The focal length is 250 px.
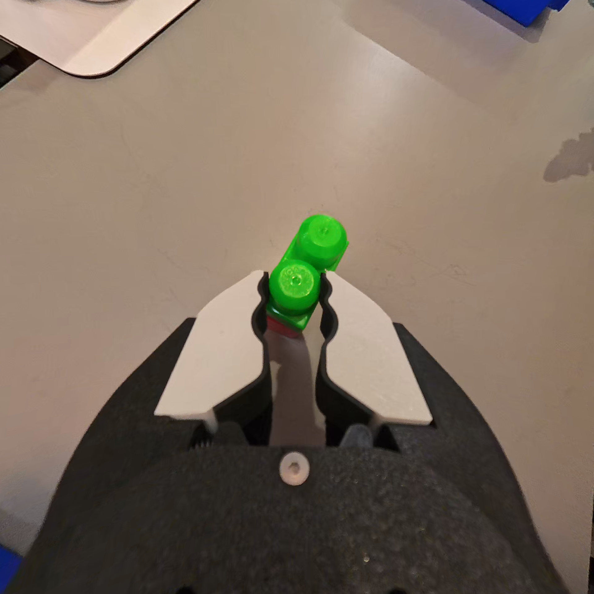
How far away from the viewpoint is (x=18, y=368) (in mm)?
159

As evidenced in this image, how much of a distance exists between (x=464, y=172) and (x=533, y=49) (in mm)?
272

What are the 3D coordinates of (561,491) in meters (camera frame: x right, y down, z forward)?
(0.210, 0.154, 0.197)

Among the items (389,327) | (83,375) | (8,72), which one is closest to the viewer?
(389,327)

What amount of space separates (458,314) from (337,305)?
6.96 inches

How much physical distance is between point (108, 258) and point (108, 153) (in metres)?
0.09

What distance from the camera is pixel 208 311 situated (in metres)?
0.10

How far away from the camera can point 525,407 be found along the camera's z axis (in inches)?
8.30

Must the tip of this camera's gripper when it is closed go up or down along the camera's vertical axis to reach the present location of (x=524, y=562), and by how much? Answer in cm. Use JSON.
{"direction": "down", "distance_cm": 5.4}

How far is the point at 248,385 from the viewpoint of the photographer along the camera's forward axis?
6.9cm

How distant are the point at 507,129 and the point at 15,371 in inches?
20.32

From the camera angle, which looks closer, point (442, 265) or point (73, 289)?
point (73, 289)

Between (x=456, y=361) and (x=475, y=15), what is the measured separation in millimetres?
481

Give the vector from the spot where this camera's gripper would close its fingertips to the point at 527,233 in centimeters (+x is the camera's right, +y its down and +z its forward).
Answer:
(24.3, -5.7, 11.8)

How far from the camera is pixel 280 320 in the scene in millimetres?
143

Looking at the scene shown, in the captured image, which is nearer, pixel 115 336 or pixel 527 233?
pixel 115 336

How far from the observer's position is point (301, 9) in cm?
29.0

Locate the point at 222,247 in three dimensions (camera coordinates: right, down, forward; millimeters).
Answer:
(-61, -40, 202)

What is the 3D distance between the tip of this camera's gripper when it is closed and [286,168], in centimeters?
14.1

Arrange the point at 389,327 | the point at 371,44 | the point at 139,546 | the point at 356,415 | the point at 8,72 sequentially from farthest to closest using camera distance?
the point at 371,44
the point at 8,72
the point at 389,327
the point at 356,415
the point at 139,546

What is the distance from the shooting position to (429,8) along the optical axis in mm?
333

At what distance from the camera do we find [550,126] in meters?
0.31

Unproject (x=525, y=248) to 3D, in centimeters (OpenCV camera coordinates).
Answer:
(23.4, -5.0, 25.6)

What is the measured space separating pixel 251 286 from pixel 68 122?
23.8 cm

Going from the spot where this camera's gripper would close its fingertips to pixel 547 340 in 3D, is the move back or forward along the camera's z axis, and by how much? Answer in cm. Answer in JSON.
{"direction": "forward", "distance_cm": 8.8}

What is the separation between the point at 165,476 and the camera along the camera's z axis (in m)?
0.05

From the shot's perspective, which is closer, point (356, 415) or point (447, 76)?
point (356, 415)
